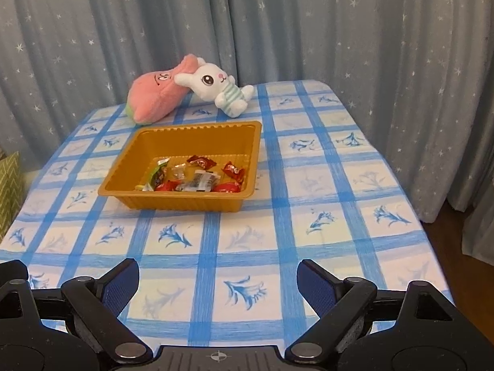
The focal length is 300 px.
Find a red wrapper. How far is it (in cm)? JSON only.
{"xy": [204, 162], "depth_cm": 59.9}
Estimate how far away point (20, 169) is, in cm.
105.3
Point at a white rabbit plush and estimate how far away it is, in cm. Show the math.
Position in the image: (211, 83)
Endpoints: (191, 73), (247, 104)
Size in the image = sqrt((247 - 191)^2 + (104 - 73)^2) = 64 px
Actual size: about 15.8 cm
Depth = focal length * actual size / size in the image = 300 * 15.8 / 64 = 74.1 cm
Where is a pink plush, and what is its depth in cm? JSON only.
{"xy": [153, 95], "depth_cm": 73.5}
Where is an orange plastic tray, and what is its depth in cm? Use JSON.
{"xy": [226, 141], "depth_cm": 60.9}
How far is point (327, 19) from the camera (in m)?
0.819
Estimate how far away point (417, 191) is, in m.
1.212
